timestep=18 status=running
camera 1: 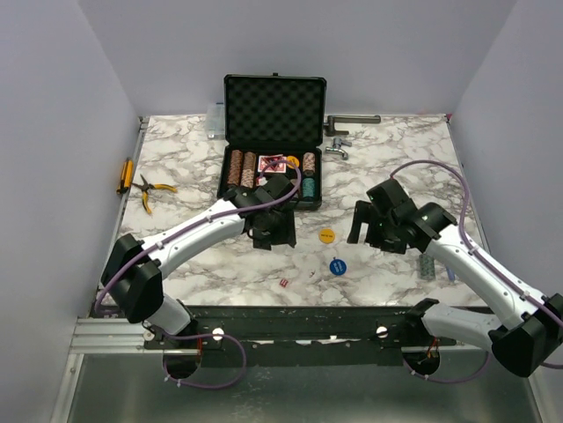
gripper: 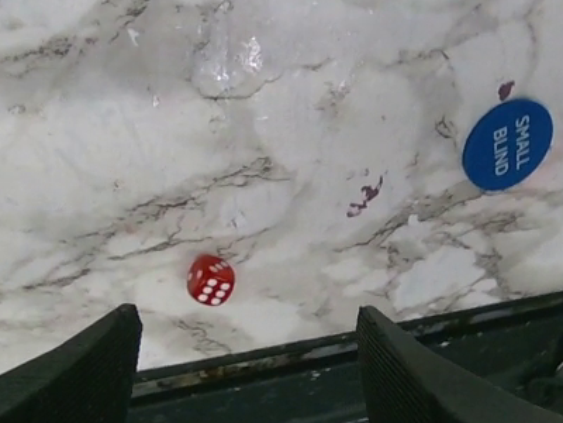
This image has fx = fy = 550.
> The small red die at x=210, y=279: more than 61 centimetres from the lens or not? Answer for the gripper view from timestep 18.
No
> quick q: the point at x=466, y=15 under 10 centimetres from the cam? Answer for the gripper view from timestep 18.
No
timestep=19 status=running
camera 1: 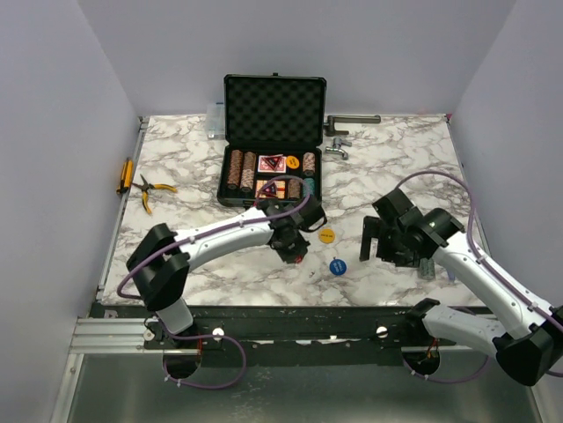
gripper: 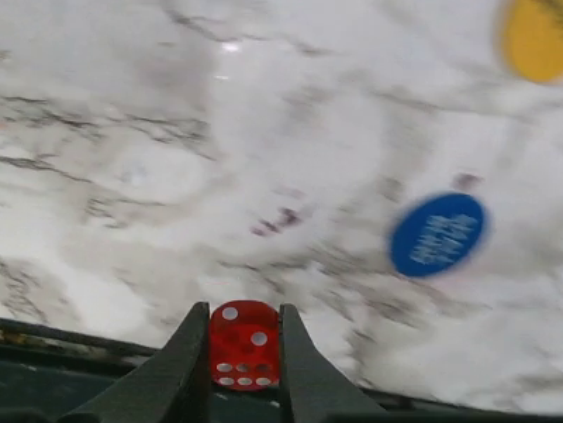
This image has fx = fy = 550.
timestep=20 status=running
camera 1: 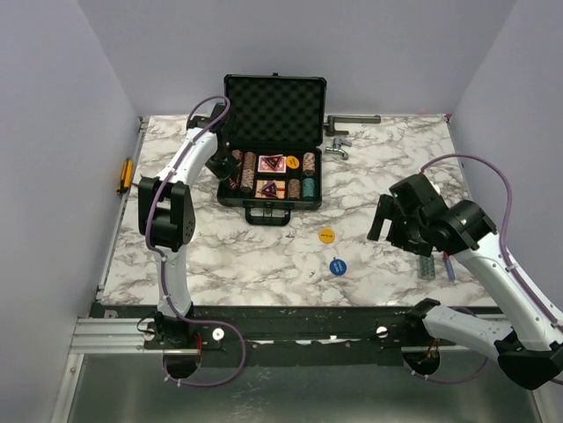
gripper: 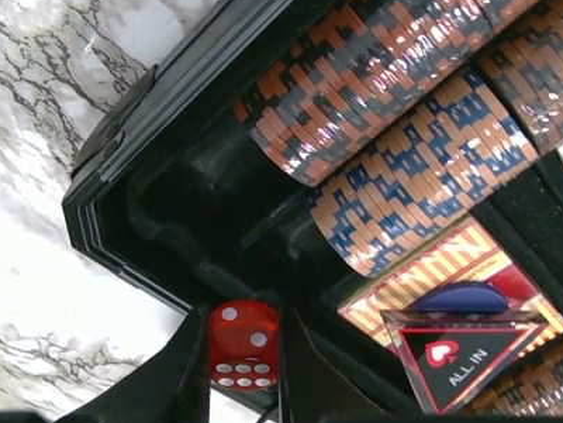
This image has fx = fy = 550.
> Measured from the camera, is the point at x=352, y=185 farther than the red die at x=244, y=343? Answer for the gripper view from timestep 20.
Yes
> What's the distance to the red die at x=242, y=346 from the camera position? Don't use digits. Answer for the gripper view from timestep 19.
Thirteen centimetres
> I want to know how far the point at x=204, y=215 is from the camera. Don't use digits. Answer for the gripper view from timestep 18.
Twenty-five centimetres
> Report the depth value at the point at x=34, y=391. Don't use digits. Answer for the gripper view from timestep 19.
Twenty-seven centimetres
